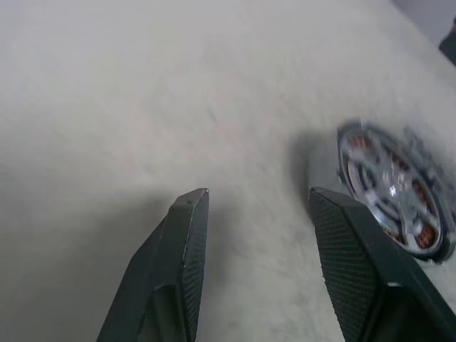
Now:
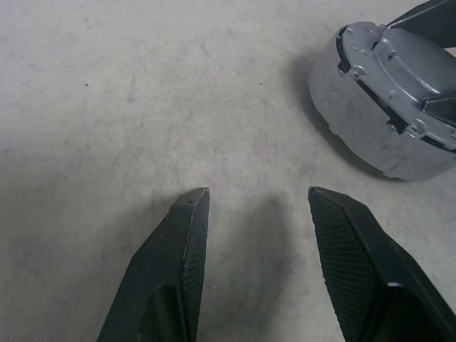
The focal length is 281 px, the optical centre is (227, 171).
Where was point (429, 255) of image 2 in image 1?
hidden
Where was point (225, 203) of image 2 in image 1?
[220, 246]
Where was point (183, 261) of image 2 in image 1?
on the gripper
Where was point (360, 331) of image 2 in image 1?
on the gripper
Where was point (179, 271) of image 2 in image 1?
on the gripper
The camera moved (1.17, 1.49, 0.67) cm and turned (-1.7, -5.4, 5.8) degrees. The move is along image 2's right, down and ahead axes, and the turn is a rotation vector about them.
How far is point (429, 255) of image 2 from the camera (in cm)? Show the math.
In image 1: hidden, so can't triangulate
Estimated depth ≈ 13.1 cm
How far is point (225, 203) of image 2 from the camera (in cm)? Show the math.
In image 1: (220, 246)
Lens distortion: small
With the camera's turn undone = (220, 246) rotated by (1.7, 5.4, -5.8) degrees = (254, 236)
Shift in y = 236 - 203 = 33 px
Pixels from centre = 236 - 171 = 65 px
Depth = (focal length * move down - pixels from centre * move ahead) / shift = (281 * 1.49 - 65 * 0.67) / 33 = (418.69 - 43.55) / 33 = 375.14 / 33 = 11.4 cm
